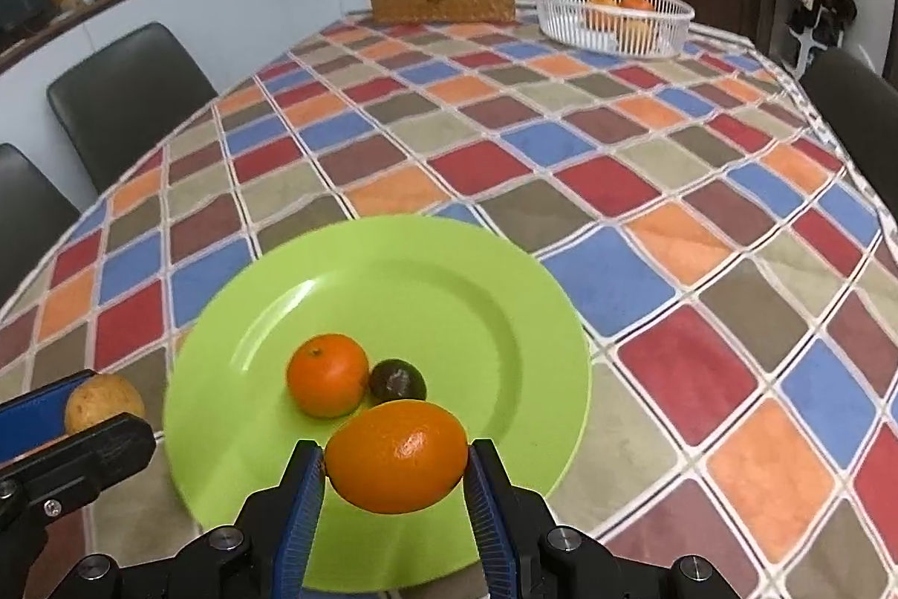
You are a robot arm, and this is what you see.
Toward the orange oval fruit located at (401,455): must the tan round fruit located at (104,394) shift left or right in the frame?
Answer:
Right
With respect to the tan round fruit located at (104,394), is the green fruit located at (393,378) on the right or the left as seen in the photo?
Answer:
Right
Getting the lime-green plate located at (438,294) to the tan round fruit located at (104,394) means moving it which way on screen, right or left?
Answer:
Left
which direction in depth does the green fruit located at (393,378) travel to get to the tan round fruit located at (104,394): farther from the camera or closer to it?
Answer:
Closer
